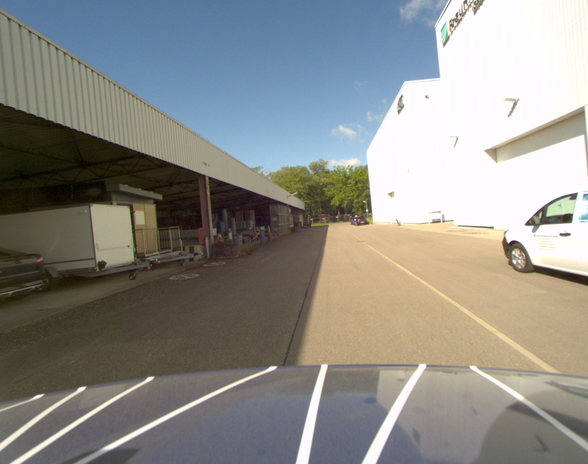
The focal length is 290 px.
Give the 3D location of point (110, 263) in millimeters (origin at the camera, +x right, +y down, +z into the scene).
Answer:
(-5397, 932, 9390)

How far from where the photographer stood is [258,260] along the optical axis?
13158mm

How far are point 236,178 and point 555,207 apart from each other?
627 inches

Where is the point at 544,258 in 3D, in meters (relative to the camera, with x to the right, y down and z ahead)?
(4.65, 0.49, 4.90)

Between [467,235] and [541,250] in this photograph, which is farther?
[467,235]

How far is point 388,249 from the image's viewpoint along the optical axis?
1321 centimetres

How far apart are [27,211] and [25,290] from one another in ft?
18.3

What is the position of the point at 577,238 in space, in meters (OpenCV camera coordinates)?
(4.51, 0.11, 4.13)

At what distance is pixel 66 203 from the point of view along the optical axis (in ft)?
36.3

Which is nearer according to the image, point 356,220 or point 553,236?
point 553,236

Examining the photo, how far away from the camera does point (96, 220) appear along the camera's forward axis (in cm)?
904

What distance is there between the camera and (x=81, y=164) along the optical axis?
1433 cm

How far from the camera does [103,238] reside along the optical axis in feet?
30.3

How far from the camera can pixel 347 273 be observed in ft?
27.7

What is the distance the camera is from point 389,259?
1046 cm

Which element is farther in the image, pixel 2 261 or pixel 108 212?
pixel 108 212

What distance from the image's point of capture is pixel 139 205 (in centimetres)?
1245

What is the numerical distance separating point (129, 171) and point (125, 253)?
8.90m

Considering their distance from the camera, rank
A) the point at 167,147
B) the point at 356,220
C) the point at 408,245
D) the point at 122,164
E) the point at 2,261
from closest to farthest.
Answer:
the point at 2,261 → the point at 167,147 → the point at 408,245 → the point at 122,164 → the point at 356,220

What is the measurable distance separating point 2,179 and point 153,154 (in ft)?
35.6

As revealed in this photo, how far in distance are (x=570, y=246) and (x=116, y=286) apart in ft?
37.1

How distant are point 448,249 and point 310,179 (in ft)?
227

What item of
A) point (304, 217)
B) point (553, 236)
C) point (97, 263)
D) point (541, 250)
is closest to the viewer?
point (553, 236)
